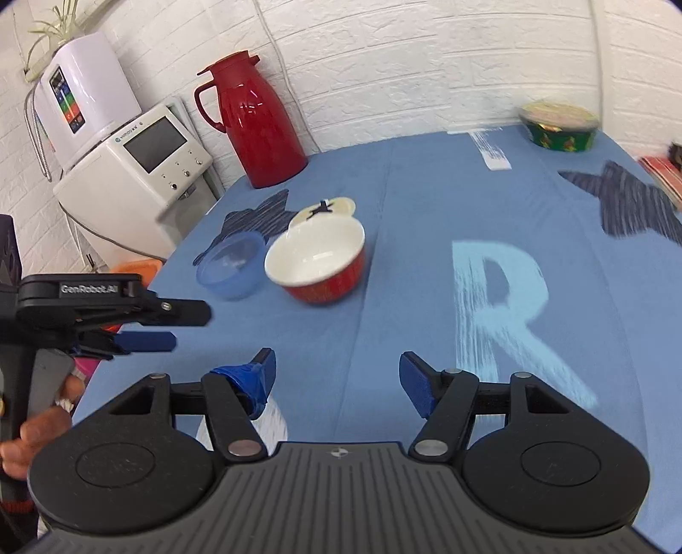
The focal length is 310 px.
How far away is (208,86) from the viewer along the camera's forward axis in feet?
1.736

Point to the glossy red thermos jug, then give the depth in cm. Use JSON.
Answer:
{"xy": [260, 124], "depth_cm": 57.3}

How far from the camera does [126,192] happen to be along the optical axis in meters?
0.591

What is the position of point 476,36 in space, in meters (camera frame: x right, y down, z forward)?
(0.258, -0.462, 0.435)

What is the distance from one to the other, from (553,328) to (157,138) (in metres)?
0.817

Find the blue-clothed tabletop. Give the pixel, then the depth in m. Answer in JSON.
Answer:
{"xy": [405, 298], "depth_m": 0.311}

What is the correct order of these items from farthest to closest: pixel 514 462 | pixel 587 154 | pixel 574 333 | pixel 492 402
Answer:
1. pixel 587 154
2. pixel 574 333
3. pixel 492 402
4. pixel 514 462

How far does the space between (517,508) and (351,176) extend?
1.838 feet

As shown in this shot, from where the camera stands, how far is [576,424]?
0.054 m

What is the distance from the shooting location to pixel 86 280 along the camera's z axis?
13.8 centimetres

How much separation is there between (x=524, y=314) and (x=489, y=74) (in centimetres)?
51.1

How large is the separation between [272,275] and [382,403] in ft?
0.534

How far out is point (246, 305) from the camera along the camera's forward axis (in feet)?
1.246

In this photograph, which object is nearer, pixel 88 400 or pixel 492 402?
pixel 492 402

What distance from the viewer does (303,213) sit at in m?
0.504

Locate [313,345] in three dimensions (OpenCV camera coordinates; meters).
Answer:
(-0.026, 0.065, 0.305)

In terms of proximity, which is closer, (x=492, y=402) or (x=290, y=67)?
(x=492, y=402)

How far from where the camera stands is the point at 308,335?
1.040 ft

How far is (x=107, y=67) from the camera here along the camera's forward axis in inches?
18.52
